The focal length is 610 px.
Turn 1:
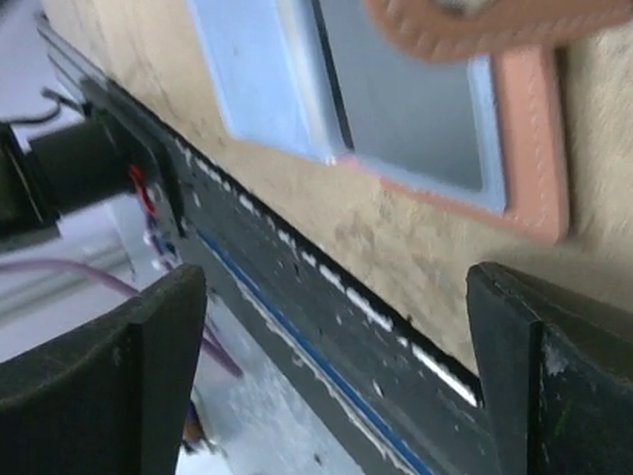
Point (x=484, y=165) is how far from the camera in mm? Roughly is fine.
~116 mm.
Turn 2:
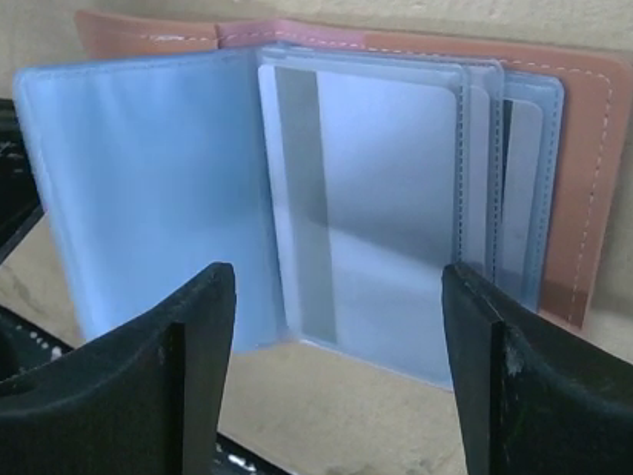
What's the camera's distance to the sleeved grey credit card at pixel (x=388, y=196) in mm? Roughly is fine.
~150 mm.
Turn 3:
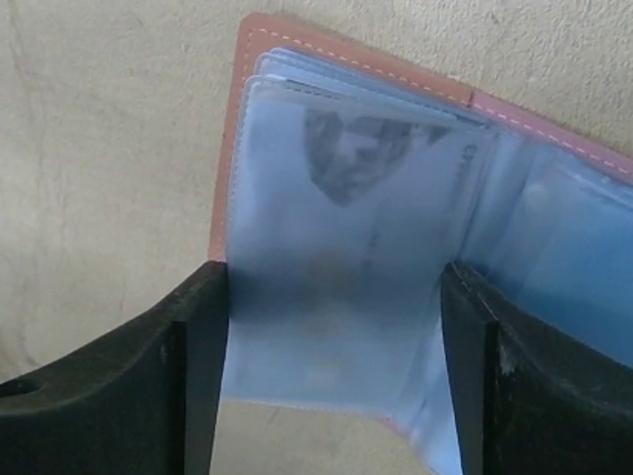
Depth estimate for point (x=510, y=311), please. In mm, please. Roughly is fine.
~107 mm.
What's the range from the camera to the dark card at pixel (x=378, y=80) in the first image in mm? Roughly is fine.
~133 mm.
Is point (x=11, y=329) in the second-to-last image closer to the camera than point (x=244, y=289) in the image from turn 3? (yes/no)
No.
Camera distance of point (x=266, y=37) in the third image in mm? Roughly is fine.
~152 mm.
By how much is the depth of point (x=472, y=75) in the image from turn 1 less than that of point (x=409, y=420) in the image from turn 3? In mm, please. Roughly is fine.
64 mm.
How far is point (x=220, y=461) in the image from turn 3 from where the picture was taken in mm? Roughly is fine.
~243 mm.
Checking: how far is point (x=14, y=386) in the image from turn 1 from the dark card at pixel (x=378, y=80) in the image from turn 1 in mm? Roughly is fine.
~93 mm.
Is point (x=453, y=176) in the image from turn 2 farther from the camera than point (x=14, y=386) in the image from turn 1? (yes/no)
Yes.
